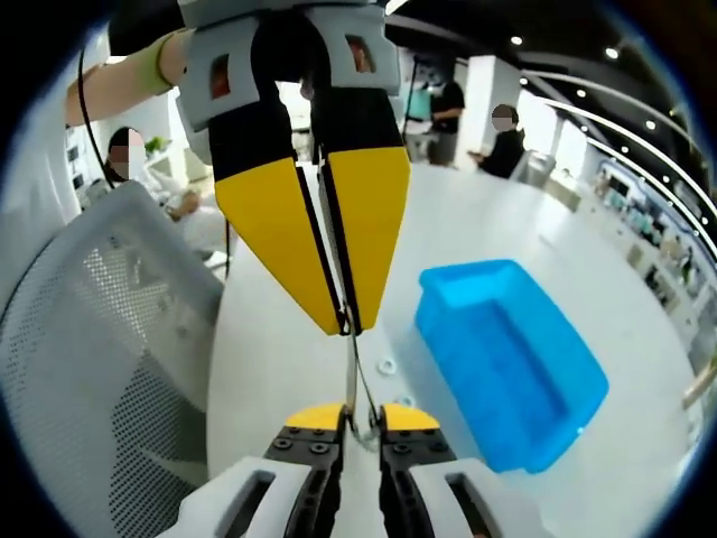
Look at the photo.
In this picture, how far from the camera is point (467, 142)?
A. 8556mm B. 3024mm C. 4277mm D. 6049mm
B
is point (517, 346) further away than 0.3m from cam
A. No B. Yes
A
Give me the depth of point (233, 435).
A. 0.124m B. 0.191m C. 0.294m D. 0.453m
A
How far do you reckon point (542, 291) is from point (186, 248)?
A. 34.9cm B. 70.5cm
A
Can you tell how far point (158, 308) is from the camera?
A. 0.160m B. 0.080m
A
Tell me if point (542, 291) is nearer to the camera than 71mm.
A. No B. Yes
A
